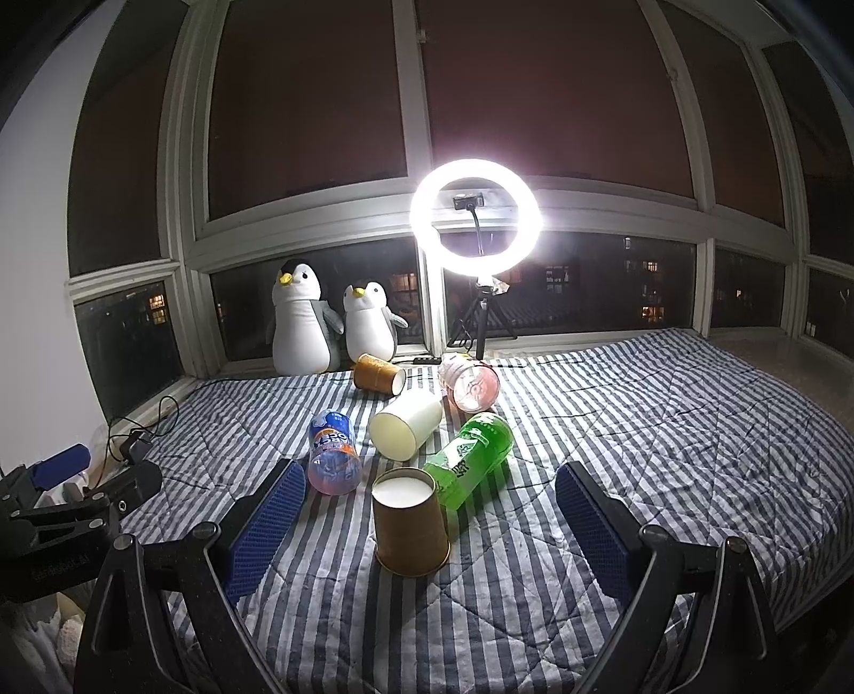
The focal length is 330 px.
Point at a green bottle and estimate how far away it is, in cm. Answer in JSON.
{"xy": [472, 459], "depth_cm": 34.8}
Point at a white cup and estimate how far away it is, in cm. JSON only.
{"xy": [405, 425], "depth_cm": 41.7}
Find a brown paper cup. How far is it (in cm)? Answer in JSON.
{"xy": [408, 526], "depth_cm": 24.6}
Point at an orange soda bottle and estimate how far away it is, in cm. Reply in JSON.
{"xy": [333, 454], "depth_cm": 36.6}
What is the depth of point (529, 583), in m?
0.240
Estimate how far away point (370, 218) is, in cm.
73.5
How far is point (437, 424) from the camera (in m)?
0.487
